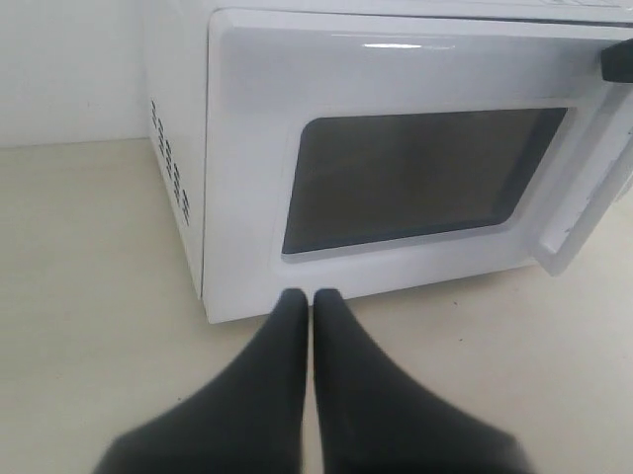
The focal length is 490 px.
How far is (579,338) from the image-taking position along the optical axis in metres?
0.467

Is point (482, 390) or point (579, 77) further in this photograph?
point (482, 390)

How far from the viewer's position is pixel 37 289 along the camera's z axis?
41.5cm

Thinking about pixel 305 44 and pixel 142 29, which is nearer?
pixel 305 44

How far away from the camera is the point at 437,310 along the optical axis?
467 mm

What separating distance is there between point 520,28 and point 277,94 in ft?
0.520

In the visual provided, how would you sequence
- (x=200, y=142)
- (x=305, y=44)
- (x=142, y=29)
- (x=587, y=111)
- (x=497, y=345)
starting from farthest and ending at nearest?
(x=142, y=29) > (x=497, y=345) > (x=587, y=111) > (x=200, y=142) > (x=305, y=44)

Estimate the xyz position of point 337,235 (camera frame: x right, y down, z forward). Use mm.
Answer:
(18, 16, 389)

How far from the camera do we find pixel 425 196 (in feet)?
1.289

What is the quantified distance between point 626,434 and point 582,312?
0.428 feet

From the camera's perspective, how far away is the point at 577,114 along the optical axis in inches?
14.44

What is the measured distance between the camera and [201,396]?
6.8 cm

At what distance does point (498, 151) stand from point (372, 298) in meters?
0.178

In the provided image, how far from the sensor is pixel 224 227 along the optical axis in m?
0.332

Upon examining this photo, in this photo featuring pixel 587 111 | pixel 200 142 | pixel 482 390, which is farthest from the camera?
pixel 482 390

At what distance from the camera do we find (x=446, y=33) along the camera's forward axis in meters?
0.282

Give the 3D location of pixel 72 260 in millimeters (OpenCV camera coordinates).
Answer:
(-220, 41, 446)

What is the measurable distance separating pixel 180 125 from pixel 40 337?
0.196 meters

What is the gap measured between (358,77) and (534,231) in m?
0.272

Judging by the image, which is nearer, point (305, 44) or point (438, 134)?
point (305, 44)

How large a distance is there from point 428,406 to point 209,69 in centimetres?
25.0

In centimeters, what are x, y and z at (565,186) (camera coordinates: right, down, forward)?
(21.4, -2.5, 42.1)

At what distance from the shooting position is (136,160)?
582mm
